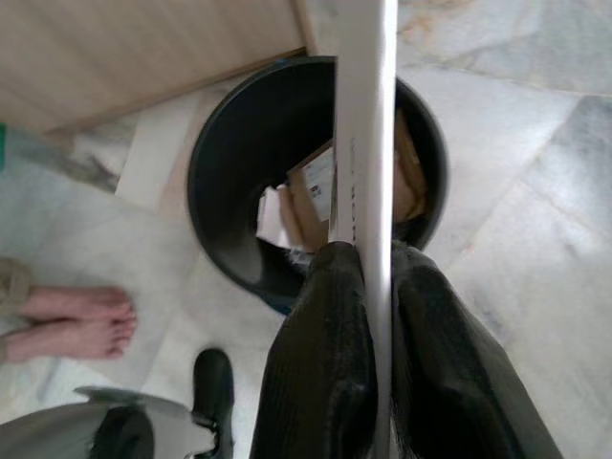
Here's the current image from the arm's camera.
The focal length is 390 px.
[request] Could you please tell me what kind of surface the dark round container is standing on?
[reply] A marble-like tiled floor
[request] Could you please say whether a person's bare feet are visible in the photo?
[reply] Yes, a person's bare feet are visible on the left side.
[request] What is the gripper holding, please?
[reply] A thin, flat white object
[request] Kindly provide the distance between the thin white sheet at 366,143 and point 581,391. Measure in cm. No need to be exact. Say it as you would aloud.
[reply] Seventy-one centimetres.
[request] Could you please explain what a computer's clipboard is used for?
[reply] It temporarily stores copied or cut content so that it can be pasted elsewhere.
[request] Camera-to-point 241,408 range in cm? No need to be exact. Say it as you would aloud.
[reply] Sixty-seven centimetres.
